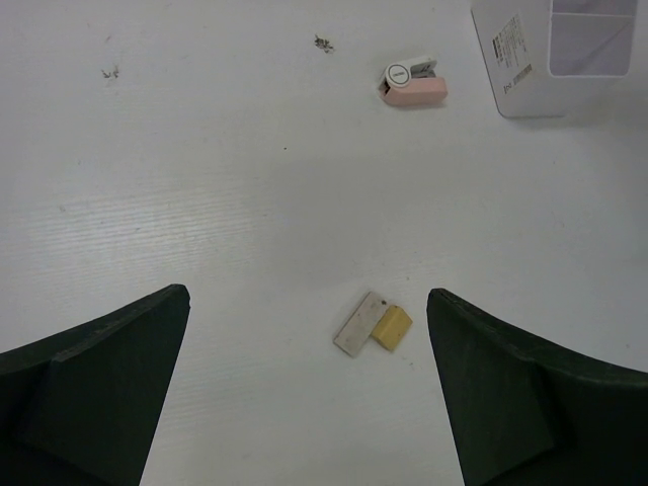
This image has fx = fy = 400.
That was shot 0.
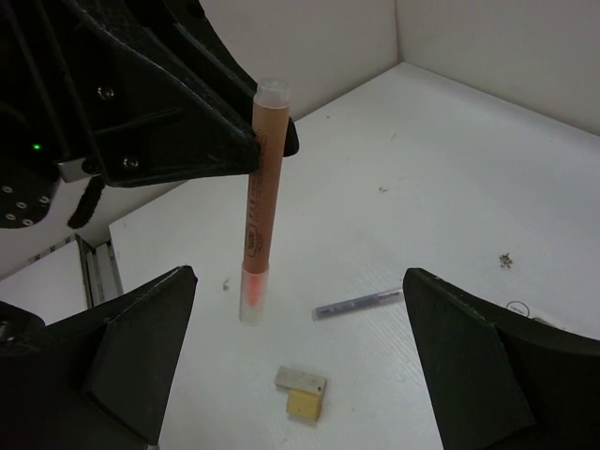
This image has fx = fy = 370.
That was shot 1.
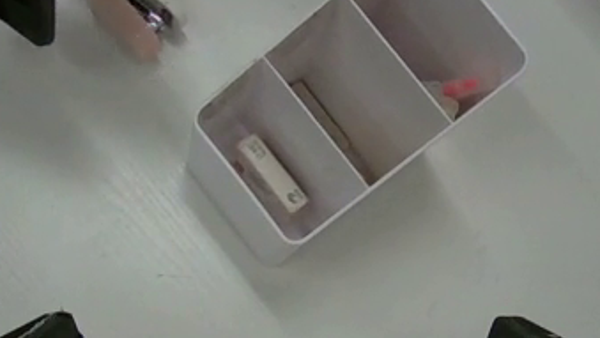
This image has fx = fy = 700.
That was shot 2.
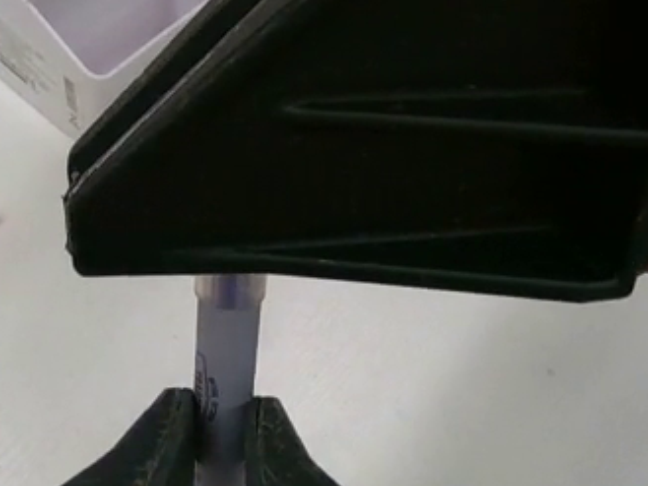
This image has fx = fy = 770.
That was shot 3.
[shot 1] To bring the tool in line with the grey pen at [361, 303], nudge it right.
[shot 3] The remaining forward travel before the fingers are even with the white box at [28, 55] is 26.3 centimetres.
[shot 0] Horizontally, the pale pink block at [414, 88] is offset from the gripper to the right.
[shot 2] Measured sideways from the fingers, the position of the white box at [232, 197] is 2.8 centimetres to the left.
